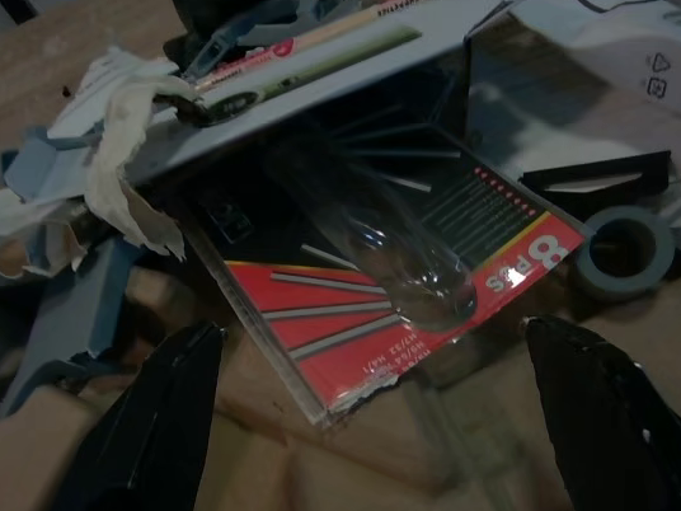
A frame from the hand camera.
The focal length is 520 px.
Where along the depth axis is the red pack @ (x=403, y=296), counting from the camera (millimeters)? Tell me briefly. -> Looks like 158 millimetres.
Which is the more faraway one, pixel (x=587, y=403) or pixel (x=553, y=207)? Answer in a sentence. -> It's pixel (x=553, y=207).
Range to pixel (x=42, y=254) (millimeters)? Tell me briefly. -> Approximately 183 millimetres.
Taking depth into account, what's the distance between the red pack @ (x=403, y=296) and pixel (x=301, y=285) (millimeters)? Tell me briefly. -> Estimated: 33 millimetres.
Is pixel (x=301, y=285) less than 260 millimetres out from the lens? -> yes
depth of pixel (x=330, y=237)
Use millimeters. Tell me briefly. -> Depth: 175 millimetres.
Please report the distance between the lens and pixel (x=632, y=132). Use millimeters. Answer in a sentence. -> The depth is 173 millimetres.
